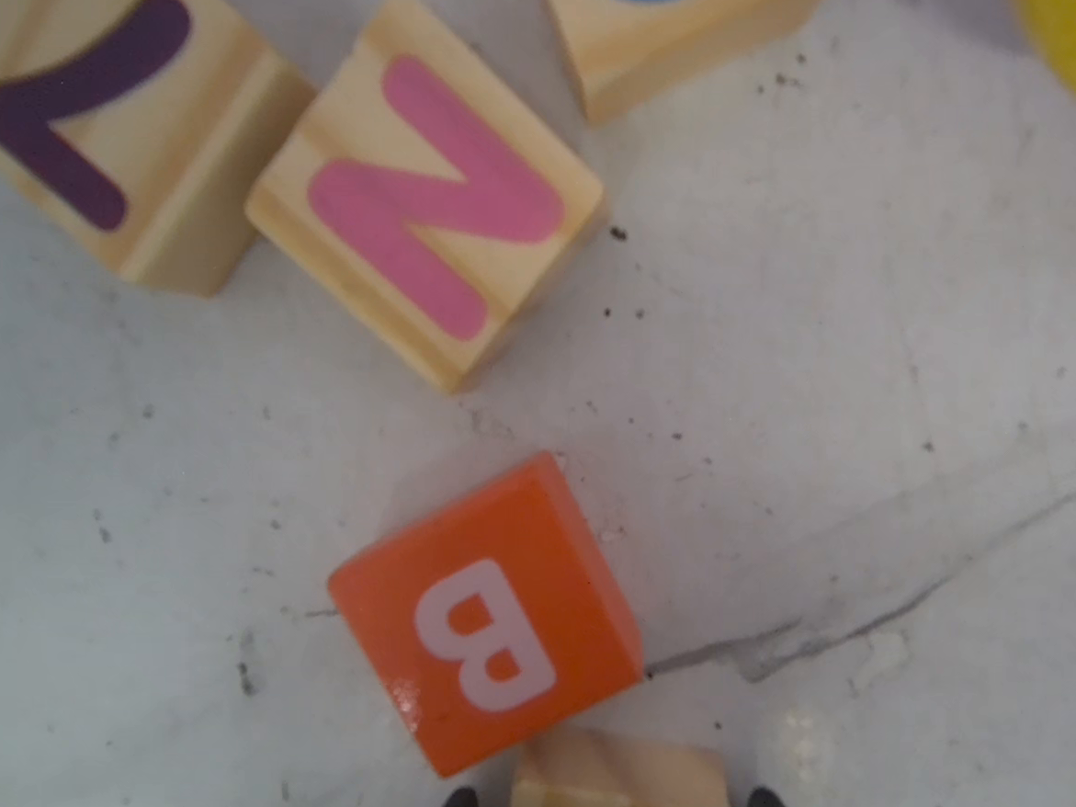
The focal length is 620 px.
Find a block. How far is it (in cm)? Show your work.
Location: (429, 200)
Edges: (335, 295), (515, 95)
Size in the image = sqrt((515 - 335)^2 + (295 - 95)^2) = 269 px
Real size: about 2.9 cm
Depth = focal length * real size / size in the image = 620 * 2.9 / 269 = 6.7 cm
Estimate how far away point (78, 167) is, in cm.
6.8
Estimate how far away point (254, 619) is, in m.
0.092
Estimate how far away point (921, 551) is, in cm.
9.1
